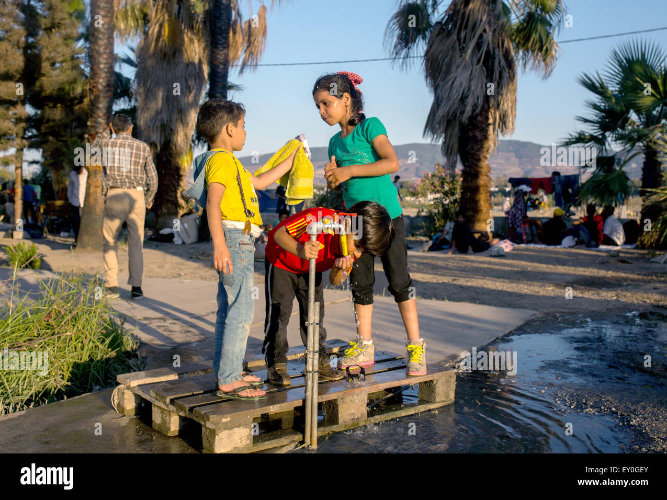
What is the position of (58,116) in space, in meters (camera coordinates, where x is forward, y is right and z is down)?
(17.03, -8.05, -3.91)

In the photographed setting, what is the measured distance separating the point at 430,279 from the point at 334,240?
6.47m

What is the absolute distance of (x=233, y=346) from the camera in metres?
2.94

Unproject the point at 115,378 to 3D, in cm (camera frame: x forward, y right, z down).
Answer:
(410, -153, 91)

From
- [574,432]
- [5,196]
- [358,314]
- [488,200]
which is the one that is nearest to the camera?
[574,432]

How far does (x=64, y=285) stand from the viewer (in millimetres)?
5105

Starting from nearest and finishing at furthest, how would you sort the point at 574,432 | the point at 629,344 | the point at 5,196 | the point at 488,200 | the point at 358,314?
the point at 574,432 → the point at 358,314 → the point at 629,344 → the point at 488,200 → the point at 5,196

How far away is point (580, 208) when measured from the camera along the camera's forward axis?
96.3 feet

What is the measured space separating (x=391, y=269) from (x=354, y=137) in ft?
2.76

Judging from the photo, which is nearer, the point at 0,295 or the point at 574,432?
the point at 574,432

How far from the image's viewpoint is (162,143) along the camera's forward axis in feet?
55.6

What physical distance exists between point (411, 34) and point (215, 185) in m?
13.4

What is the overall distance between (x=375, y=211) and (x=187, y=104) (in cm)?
1458

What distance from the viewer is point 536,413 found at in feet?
10.6

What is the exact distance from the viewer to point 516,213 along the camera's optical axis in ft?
52.8

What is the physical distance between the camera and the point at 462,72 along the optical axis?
13.9 metres

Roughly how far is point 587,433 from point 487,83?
1246cm

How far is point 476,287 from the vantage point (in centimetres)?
850

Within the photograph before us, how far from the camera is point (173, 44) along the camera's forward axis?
15826mm

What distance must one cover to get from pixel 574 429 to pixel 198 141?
775 inches

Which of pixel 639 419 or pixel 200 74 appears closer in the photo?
pixel 639 419

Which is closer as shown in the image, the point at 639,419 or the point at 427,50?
the point at 639,419

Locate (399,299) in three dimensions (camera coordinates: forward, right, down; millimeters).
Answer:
(3533, 401, 300)
